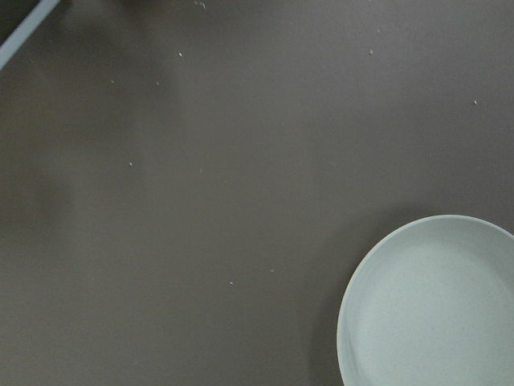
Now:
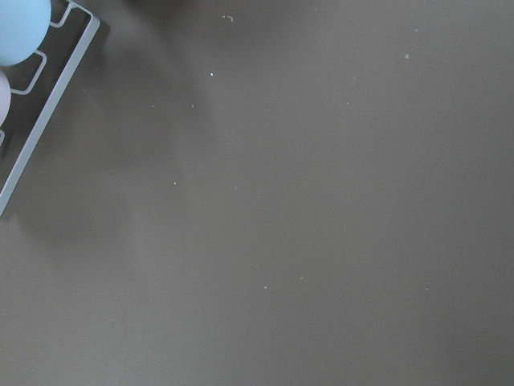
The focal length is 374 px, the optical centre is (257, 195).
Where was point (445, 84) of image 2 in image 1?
[407, 79]
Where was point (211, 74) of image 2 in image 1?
[180, 54]
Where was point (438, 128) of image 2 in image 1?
[404, 118]
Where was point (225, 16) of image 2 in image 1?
[197, 3]
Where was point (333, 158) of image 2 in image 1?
[306, 143]
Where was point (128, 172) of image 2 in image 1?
[76, 151]
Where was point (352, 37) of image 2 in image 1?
[320, 32]
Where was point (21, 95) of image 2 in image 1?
out of view
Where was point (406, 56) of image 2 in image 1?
[371, 52]
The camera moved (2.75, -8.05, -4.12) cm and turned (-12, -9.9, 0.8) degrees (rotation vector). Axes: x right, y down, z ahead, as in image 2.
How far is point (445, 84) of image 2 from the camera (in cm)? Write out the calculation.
Match in image 1: (407, 79)
Lens distortion: small
Without the rotation = (407, 79) rotated by (12, 9.9, -0.8) degrees = (507, -35)
Shift in y = -35 - 84 = -119 px
Pixels from centre = -35 - 195 = -230 px
Depth = (focal length × move down - pixels from centre × move ahead) / shift = (374 × (-8.05) - (-230) × (-4.12)) / (-119) = (-3010.7 - 947.6) / (-119) = -3958.3 / (-119) = 33.3 cm
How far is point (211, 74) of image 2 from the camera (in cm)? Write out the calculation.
Match in image 1: (180, 54)
Lens distortion: small
Without the rotation = (180, 54) rotated by (12, 9.9, -0.8) degrees = (238, -40)
Shift in y = -40 - 74 = -114 px
Pixels from centre = -40 - 195 = -235 px
Depth = (focal length × move down - pixels from centre × move ahead) / shift = (374 × (-8.05) - (-235) × (-4.12)) / (-114) = (-3010.7 - 968.2) / (-114) = -3978.9 / (-114) = 34.9 cm
